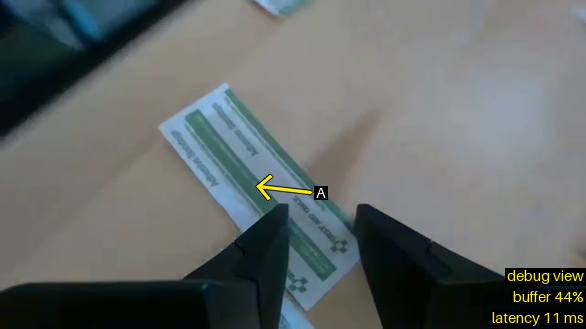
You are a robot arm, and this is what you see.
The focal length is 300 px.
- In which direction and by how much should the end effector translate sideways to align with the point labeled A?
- Left 2.4 cm
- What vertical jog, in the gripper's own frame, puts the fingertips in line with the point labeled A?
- Up 1.3 cm
